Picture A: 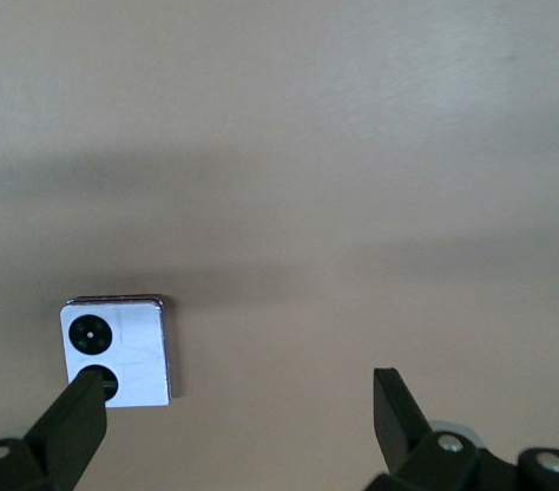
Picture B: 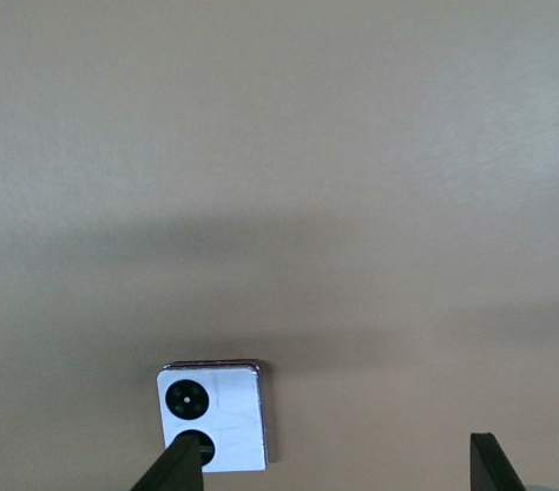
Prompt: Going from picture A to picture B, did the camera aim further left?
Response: yes

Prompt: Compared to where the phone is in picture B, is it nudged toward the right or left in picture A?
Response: left

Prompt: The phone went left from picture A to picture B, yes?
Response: no

